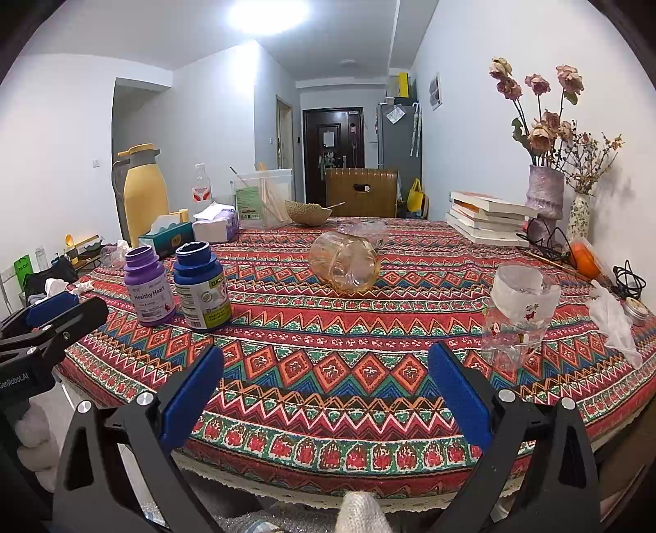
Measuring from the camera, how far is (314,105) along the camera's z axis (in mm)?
4198

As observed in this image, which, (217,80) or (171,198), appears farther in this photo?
(171,198)

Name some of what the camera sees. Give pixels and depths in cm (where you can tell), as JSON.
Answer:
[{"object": "patterned tablecloth", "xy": [328, 369], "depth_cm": 22.3}, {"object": "clear plastic cup", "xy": [519, 316]}, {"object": "amber glass cup", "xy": [345, 263]}]

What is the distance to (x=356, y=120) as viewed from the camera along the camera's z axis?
422.6cm

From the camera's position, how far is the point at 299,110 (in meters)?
4.176

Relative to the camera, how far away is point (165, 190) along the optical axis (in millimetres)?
597

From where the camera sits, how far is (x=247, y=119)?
2469 millimetres

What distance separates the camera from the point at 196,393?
0.260ft

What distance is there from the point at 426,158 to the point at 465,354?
292.9cm

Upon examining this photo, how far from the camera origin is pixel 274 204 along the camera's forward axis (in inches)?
28.75

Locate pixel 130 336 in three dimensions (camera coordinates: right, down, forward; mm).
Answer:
(-259, 86, 253)

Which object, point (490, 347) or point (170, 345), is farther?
point (170, 345)

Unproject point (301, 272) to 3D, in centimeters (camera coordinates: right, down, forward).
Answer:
(-4.2, 0.1, 43.3)

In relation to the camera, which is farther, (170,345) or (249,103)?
(249,103)

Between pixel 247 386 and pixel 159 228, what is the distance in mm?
532

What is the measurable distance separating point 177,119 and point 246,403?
3.679 m

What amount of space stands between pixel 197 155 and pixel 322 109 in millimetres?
2777

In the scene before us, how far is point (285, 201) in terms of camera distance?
28.25 inches
